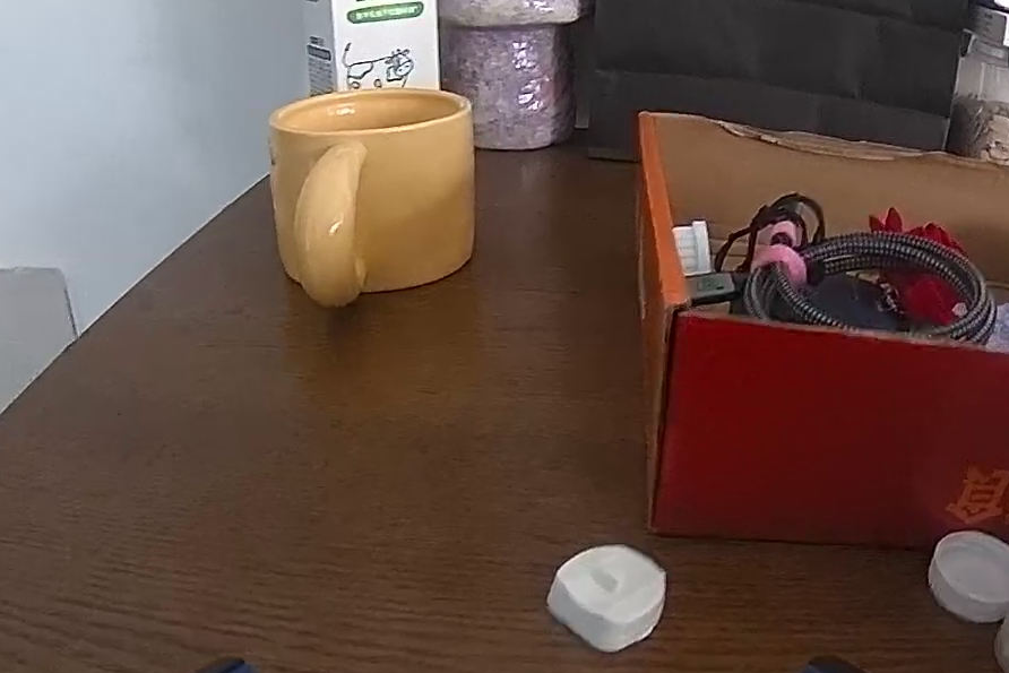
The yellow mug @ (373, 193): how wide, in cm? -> It measures about 9.1 cm.
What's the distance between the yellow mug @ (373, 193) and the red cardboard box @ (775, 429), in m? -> I get 0.208 m.
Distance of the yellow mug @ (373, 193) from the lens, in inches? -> 13.3 in or so.
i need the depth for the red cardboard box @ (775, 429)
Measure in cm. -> Somewhere near 20.9 cm.
